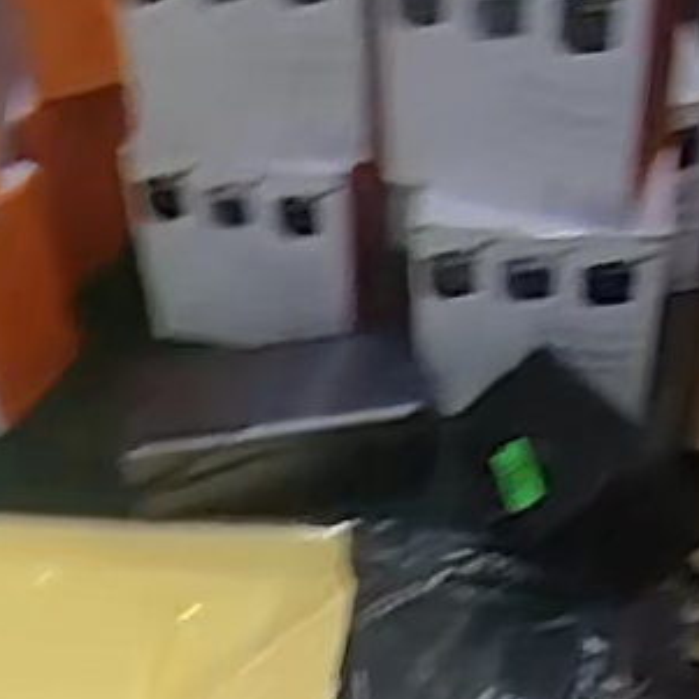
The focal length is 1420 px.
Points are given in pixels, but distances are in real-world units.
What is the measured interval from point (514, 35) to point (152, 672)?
0.271 meters

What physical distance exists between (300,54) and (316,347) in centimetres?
12.8

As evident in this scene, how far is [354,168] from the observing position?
0.583 metres

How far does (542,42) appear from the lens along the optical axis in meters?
0.508

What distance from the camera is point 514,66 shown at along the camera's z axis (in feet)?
1.707

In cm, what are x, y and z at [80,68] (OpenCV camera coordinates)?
(-11.7, -12.2, 61.4)

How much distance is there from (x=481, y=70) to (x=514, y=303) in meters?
0.100

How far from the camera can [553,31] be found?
0.503 meters

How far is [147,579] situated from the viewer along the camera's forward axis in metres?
0.568

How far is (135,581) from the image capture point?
56.8 cm

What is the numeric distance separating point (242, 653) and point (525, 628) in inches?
4.31

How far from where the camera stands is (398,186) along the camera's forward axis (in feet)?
1.913

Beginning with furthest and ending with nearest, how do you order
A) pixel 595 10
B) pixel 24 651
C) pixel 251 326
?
pixel 251 326 → pixel 24 651 → pixel 595 10

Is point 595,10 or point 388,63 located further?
point 388,63

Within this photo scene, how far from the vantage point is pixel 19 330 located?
62.4 cm

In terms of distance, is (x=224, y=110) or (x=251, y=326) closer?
(x=224, y=110)

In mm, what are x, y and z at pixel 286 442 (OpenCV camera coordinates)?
(-26, 38, 576)

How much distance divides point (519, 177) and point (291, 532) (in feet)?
0.557

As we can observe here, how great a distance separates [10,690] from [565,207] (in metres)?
0.285

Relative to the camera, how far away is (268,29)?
1.808 feet

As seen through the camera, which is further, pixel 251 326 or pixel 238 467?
pixel 251 326

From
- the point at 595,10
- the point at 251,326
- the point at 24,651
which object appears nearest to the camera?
the point at 595,10

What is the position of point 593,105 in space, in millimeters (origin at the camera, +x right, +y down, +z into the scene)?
(88, -88, 524)
